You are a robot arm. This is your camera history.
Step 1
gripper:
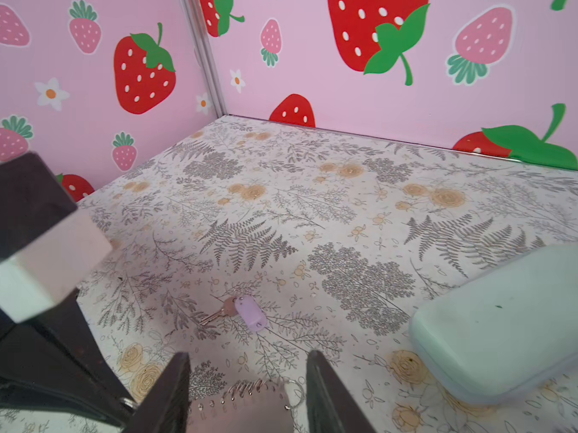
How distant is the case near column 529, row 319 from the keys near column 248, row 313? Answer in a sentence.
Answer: Taking depth into account, the keys near column 248, row 313 and the case near column 529, row 319 are 23.9 centimeters apart.
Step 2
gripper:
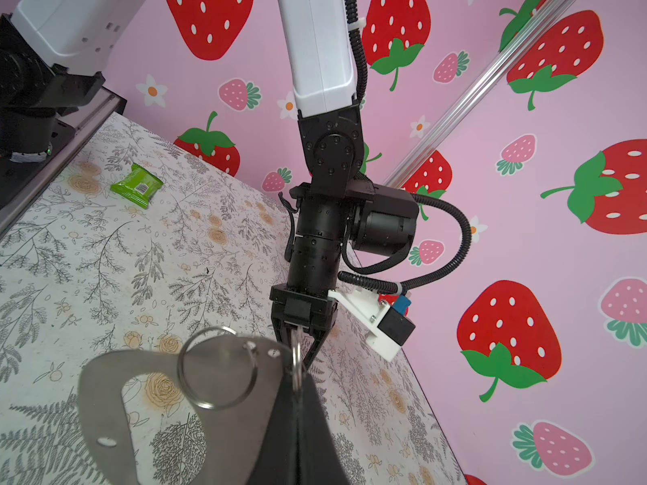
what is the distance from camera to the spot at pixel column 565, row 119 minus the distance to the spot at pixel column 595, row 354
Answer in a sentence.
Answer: The additional distance from the camera to the spot at pixel column 565, row 119, beyond the spot at pixel column 595, row 354, is 14.5 centimeters.
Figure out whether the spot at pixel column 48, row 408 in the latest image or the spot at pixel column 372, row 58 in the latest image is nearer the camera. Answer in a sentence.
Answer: Comparing the spot at pixel column 372, row 58 in the latest image and the spot at pixel column 48, row 408 in the latest image, the smaller distance from the camera belongs to the spot at pixel column 48, row 408 in the latest image.
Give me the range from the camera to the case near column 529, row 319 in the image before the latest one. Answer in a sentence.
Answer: The z-distance from the camera to the case near column 529, row 319 in the image before the latest one is 24.3 centimeters.
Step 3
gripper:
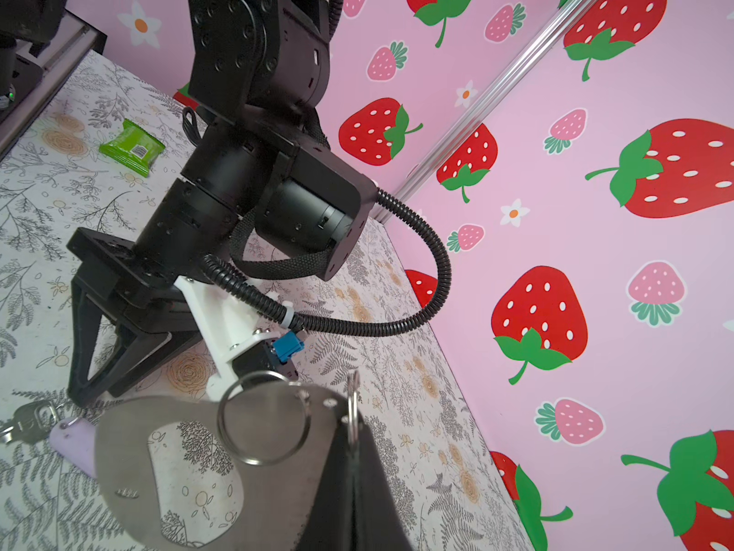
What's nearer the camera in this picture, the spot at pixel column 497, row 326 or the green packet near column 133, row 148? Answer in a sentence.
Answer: Looking at the spot at pixel column 497, row 326 and the green packet near column 133, row 148, the camera sits closer to the green packet near column 133, row 148.
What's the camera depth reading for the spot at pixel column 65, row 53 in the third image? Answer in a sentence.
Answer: The depth of the spot at pixel column 65, row 53 in the third image is 41.6 centimeters.
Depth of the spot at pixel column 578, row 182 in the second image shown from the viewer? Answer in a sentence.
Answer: The spot at pixel column 578, row 182 in the second image shown sits 57.8 centimeters from the camera.
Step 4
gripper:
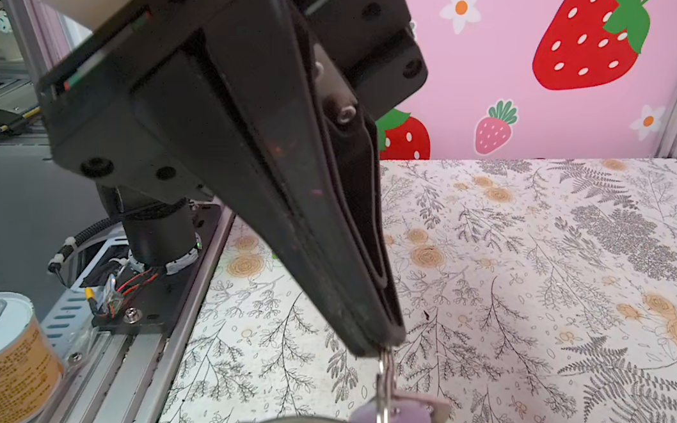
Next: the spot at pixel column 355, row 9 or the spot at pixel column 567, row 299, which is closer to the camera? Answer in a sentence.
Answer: Of the two, the spot at pixel column 355, row 9 and the spot at pixel column 567, row 299, the one nearest the camera is the spot at pixel column 355, row 9.
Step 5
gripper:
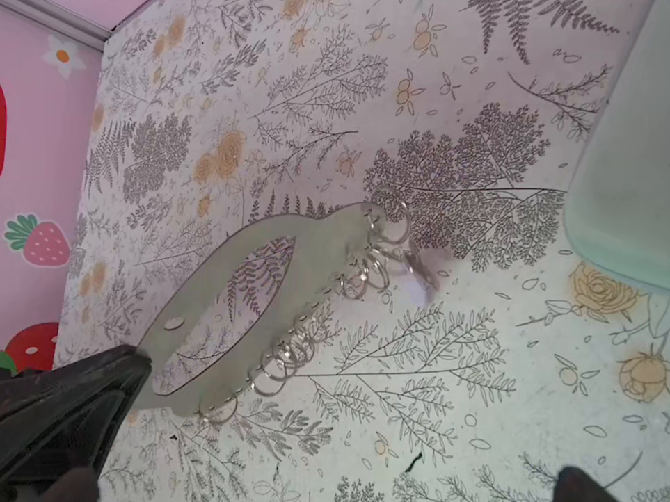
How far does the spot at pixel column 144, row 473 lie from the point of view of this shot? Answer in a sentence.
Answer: The range from the camera to the spot at pixel column 144, row 473 is 45.7 centimeters.
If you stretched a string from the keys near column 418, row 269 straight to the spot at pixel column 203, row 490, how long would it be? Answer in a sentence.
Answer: The distance separating the keys near column 418, row 269 and the spot at pixel column 203, row 490 is roughly 26.1 centimeters.
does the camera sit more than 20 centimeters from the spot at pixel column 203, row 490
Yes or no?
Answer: yes
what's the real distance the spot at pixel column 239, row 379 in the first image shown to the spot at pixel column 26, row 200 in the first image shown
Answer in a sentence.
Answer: The 3D distance between the spot at pixel column 239, row 379 in the first image shown and the spot at pixel column 26, row 200 in the first image shown comes to 25.1 centimeters.
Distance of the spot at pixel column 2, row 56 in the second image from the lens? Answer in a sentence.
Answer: The camera is separated from the spot at pixel column 2, row 56 in the second image by 22.0 centimeters.
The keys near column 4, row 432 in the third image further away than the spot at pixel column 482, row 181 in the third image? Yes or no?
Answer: no
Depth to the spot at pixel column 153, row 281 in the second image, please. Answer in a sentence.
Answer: The spot at pixel column 153, row 281 in the second image appears at a camera distance of 33.1 centimeters.
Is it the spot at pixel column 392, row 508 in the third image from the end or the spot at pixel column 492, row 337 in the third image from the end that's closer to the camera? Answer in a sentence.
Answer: Looking at the spot at pixel column 392, row 508 in the third image from the end and the spot at pixel column 492, row 337 in the third image from the end, what sits nearer the lens is the spot at pixel column 392, row 508 in the third image from the end.
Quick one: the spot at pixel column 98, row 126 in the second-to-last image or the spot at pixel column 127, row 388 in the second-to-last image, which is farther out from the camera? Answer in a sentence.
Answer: When the spot at pixel column 127, row 388 in the second-to-last image and the spot at pixel column 98, row 126 in the second-to-last image are compared by camera distance, the farther is the spot at pixel column 127, row 388 in the second-to-last image.
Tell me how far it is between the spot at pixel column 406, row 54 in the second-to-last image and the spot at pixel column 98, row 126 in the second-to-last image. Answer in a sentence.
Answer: The 3D distance between the spot at pixel column 406, row 54 in the second-to-last image and the spot at pixel column 98, row 126 in the second-to-last image comes to 9.1 centimeters.
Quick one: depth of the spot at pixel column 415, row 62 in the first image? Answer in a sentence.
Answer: The spot at pixel column 415, row 62 in the first image sits 50.3 centimeters from the camera.
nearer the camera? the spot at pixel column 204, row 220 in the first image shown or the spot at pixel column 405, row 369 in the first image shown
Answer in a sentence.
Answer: Checking the spot at pixel column 204, row 220 in the first image shown against the spot at pixel column 405, row 369 in the first image shown, the one with less depth is the spot at pixel column 405, row 369 in the first image shown.
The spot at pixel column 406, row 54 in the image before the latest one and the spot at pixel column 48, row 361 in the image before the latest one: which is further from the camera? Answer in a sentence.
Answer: When the spot at pixel column 406, row 54 in the image before the latest one and the spot at pixel column 48, row 361 in the image before the latest one are compared by camera distance, the farther is the spot at pixel column 48, row 361 in the image before the latest one.
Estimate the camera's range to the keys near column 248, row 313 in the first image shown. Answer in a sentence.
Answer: The picture puts the keys near column 248, row 313 in the first image shown at a depth of 32.3 centimeters.
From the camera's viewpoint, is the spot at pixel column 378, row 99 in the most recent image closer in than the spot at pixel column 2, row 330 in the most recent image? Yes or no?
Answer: yes
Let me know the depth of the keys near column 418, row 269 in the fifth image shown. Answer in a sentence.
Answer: The distance from the camera to the keys near column 418, row 269 in the fifth image shown is 28.7 centimeters.
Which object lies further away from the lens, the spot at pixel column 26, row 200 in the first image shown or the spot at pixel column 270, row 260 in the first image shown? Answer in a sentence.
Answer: Of the pair the spot at pixel column 26, row 200 in the first image shown and the spot at pixel column 270, row 260 in the first image shown, the one farther out is the spot at pixel column 270, row 260 in the first image shown.
